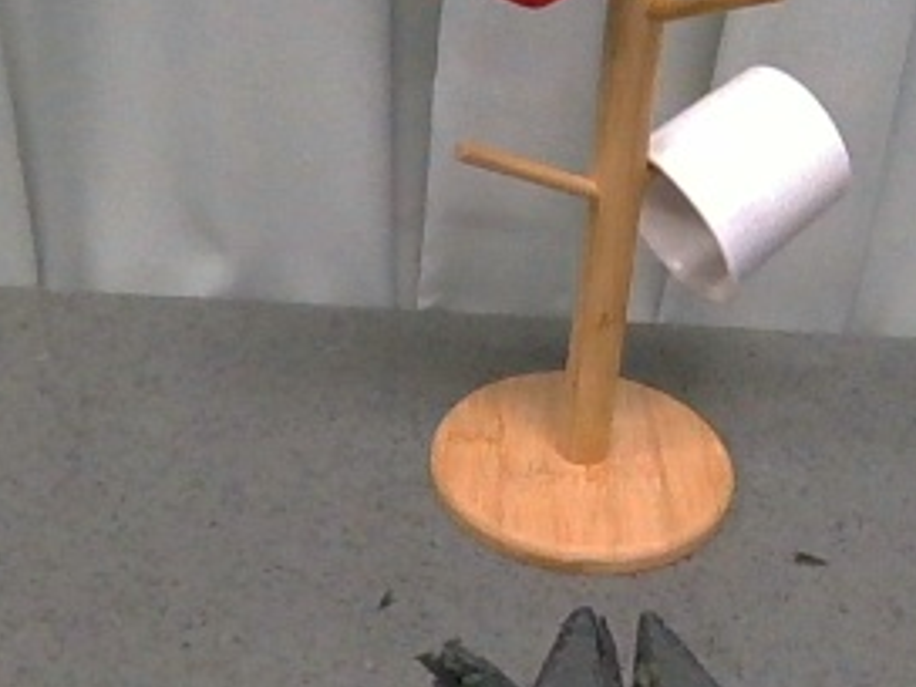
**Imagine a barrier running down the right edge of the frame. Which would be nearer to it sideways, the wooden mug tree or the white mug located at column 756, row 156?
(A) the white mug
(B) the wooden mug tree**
A

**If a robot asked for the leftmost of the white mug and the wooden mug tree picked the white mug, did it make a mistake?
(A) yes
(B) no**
A

